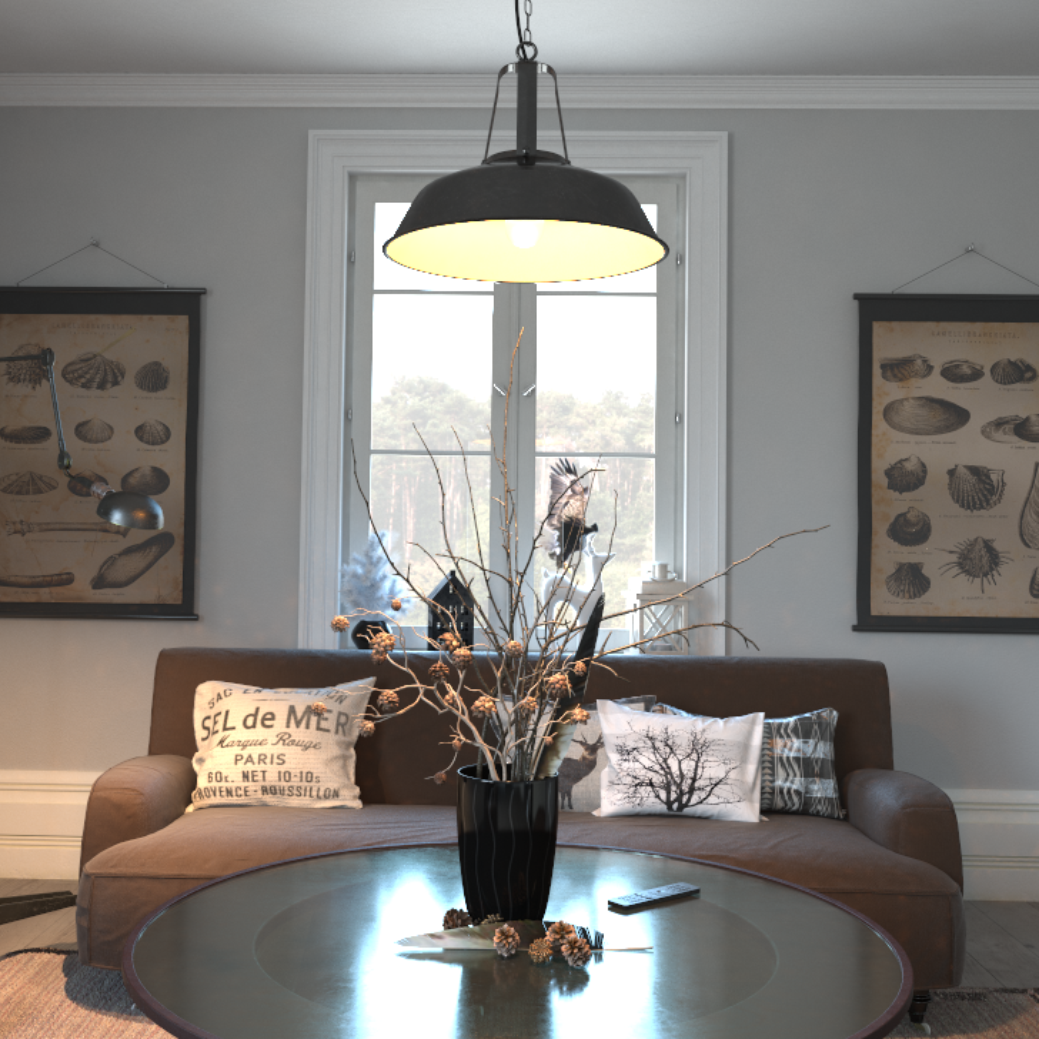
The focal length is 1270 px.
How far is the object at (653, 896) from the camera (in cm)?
239.3
